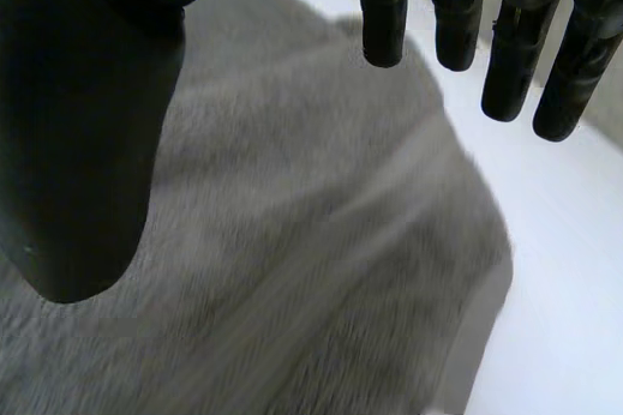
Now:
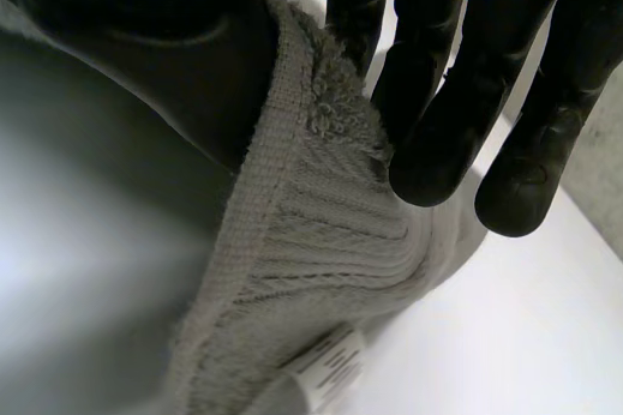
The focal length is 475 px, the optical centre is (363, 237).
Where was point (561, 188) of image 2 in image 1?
[620, 151]
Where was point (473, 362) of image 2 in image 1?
[587, 341]
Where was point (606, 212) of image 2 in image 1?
out of view
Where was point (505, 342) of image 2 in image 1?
[611, 316]
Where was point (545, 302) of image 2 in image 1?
out of view
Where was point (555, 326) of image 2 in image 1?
out of view
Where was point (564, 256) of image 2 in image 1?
out of view
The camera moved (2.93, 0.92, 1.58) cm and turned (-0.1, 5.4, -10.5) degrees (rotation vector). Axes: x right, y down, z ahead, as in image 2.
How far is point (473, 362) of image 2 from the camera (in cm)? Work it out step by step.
Same point in image 1: (587, 341)
Lens distortion: small
With the camera's turn undone = (587, 341) rotated by (0.1, -5.4, 10.5) degrees = (513, 370)
Parallax in x = 513 - 473 = 40 px
Pixels from centre = 513 - 363 = 150 px
Depth = (focal length * move right - pixels from centre * move ahead) / parallax = (475 * 2.93 - 150 * 1.58) / 40 = (1391.75 - 237) / 40 = 1154.75 / 40 = 28.9 cm
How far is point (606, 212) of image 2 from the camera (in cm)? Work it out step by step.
Same point in image 1: out of view, so can't triangulate
Depth by eye ~ 62.8 cm
